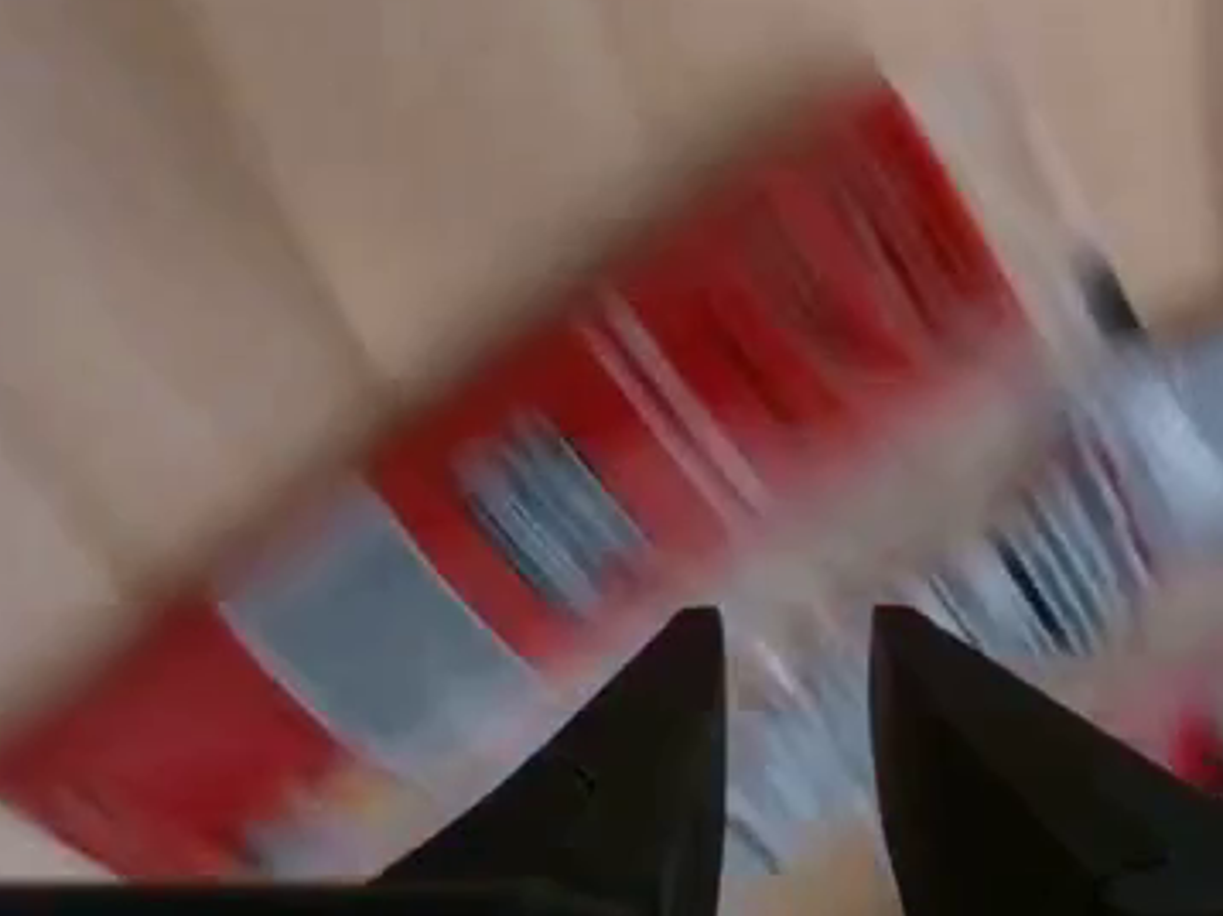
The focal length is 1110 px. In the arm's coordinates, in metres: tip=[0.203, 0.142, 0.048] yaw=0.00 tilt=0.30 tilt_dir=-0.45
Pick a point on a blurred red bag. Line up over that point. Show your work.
Blurred red bag: pixel (643, 435)
Spot straight below the gripper: (695, 438)
Offset right in the picture ≈ -0.007 m
Offset up in the picture ≈ 0.000 m
Picture right, in the arm's axes = (cos(yaw), sin(yaw)) = (cos(0.00), sin(0.00)) = (1.000, 0.000)
Picture up, in the arm's axes = (-sin(yaw), cos(yaw)) = (0.000, 1.000)
Move = offset right × picture right + offset up × picture up = -0.007 × (1.000, 0.000) + 0.000 × (0.000, 1.000) = (-0.007, 0.000) m
Goal = tip + move = (0.203, 0.142) + (-0.007, 0.000) = (0.196, 0.142) m
Length of the move = √((-0.007)² + 0.000²) = 0.007 m
Already lined up (within 0.02 m)? 0.007 < 0.02, so yes
